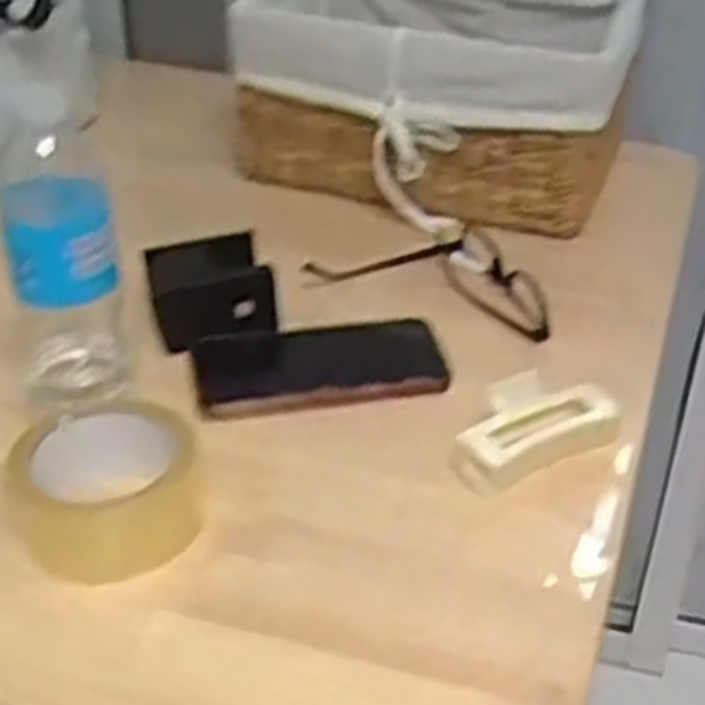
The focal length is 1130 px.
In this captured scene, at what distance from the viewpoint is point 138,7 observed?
1.215 meters

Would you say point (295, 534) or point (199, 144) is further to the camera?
point (199, 144)

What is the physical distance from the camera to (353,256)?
0.936m

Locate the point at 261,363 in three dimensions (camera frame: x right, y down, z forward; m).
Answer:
(-0.061, 0.008, 0.773)

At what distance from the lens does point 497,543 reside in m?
0.638

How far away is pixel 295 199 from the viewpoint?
37.13 inches

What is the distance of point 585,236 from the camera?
93.2 centimetres

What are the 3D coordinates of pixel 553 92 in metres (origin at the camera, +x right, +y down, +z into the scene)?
(0.148, -0.191, 0.839)

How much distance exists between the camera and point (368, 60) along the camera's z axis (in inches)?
33.96

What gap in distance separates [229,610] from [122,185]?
56.9 cm

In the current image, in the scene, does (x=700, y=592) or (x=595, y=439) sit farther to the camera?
(x=700, y=592)

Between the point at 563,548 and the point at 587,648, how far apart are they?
0.075 metres

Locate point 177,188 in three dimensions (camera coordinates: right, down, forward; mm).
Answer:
(-154, -144, 1027)

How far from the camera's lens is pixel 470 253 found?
876 millimetres

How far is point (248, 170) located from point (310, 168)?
59 millimetres

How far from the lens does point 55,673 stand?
1.808ft

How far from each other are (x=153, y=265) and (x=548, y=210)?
1.046 feet

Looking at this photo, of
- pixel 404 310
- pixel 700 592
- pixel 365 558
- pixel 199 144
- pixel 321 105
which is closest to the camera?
pixel 365 558

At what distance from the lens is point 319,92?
2.950 ft

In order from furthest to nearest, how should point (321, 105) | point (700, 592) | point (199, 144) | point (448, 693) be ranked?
point (700, 592), point (199, 144), point (321, 105), point (448, 693)

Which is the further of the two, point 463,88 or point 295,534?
point 463,88

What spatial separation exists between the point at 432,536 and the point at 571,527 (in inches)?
3.27

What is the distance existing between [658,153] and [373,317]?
0.374 m
